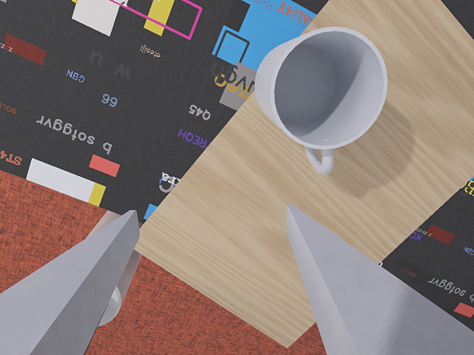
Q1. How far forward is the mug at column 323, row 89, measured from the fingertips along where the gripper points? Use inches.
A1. about 8.7 inches

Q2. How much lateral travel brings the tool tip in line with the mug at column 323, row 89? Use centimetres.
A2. right 11.2 centimetres

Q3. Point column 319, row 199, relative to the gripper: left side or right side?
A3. right

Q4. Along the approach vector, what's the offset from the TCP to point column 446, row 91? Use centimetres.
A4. about 23.0 centimetres

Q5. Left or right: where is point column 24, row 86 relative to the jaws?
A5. left

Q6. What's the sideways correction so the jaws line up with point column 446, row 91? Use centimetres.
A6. right 25.5 centimetres

